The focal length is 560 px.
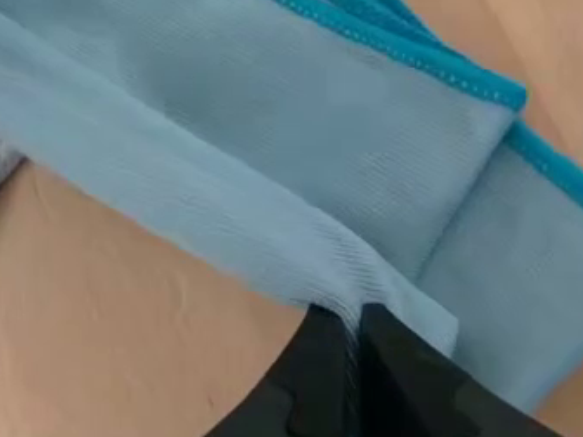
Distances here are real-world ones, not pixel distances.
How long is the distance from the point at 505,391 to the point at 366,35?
0.096 m

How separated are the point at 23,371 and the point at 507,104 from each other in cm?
16.7

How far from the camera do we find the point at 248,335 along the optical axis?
6.20 inches

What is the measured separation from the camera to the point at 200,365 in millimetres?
161

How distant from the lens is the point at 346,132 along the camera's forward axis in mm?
144

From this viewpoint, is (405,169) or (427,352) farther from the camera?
(405,169)

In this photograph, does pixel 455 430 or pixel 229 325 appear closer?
pixel 455 430

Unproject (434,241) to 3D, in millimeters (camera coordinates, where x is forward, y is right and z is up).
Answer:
(135, 35, -6)

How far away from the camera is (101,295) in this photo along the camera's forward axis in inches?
6.87

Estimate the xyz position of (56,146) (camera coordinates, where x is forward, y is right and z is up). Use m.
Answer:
(0.141, -0.058, 0.018)

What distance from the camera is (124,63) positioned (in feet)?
0.550

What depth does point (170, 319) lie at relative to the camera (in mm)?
166

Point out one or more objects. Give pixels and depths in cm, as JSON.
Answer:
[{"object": "light teal-blue towel", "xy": [268, 87], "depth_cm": 15.3}]

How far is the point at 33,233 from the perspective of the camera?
7.29 inches

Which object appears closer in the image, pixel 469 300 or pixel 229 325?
pixel 469 300

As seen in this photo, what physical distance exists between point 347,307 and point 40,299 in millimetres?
124

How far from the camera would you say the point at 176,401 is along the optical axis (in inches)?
6.41
